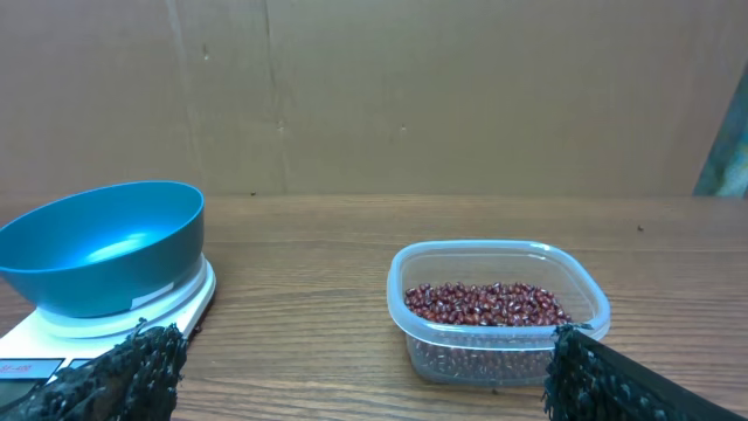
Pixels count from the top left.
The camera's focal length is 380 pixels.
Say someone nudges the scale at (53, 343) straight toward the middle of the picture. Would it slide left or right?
right
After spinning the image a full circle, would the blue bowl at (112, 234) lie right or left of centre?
left
